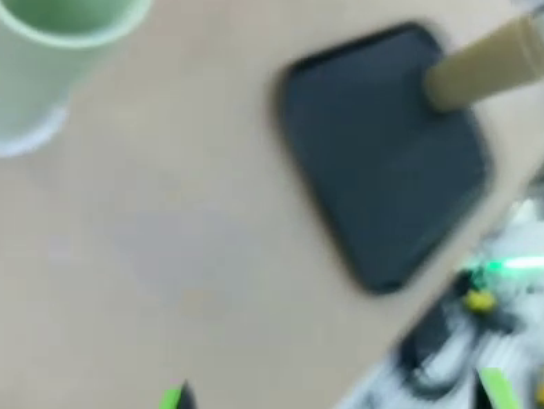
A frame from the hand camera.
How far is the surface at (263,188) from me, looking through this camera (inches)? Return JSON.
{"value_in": 17.8}
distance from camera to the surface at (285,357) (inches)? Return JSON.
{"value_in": 16.8}
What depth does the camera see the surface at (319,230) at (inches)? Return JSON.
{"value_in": 18.9}
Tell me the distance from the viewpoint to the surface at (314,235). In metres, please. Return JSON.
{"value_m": 0.475}
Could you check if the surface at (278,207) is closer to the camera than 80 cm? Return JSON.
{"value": true}
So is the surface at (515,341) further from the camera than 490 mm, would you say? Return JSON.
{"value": true}
